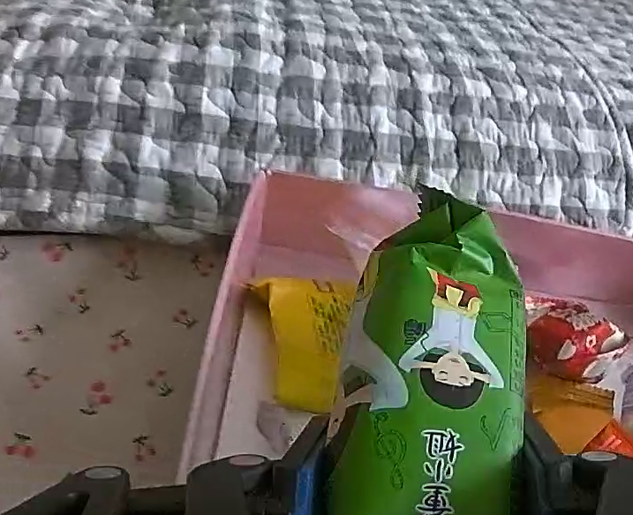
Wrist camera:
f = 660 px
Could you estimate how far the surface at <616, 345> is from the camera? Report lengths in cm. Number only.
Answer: 26.8
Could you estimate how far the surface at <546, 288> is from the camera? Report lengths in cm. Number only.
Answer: 33.4
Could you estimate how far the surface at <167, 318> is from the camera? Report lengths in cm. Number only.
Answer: 31.1
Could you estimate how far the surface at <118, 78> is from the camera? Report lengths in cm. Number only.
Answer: 34.4
